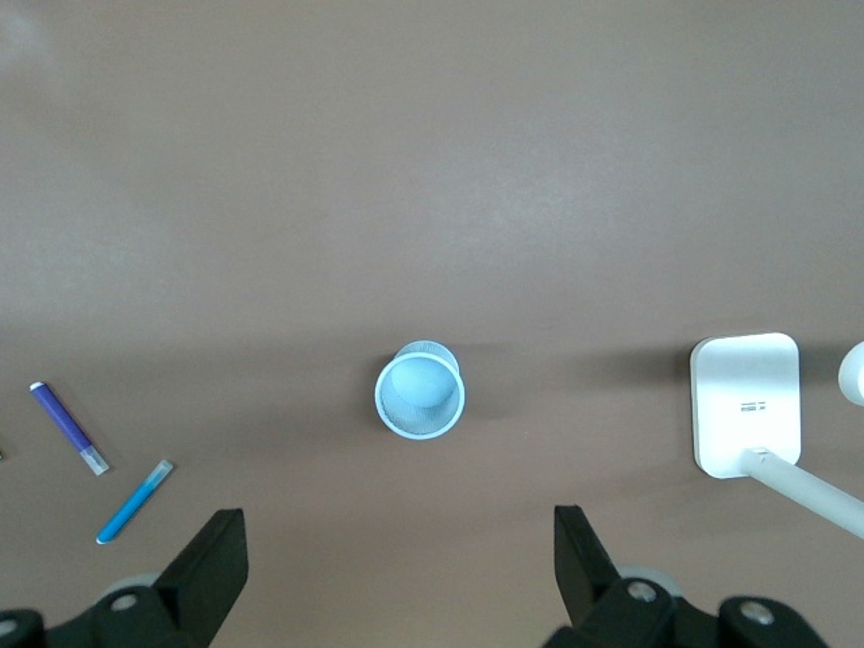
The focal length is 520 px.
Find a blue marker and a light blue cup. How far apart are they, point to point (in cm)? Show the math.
Blue marker: pixel (149, 486), depth ~ 62.7 cm
Light blue cup: pixel (419, 388), depth ~ 60.0 cm
Offset across the image ~ 35.0 cm
Depth offset = 62.7 - 60.0 = 2.7 cm
Straight-line distance = sqrt(offset across the image**2 + depth offset**2) = sqrt(35.0**2 + 2.7**2) = 35.1 cm
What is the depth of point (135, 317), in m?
0.609
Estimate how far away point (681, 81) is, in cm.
56.4
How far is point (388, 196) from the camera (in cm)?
58.6
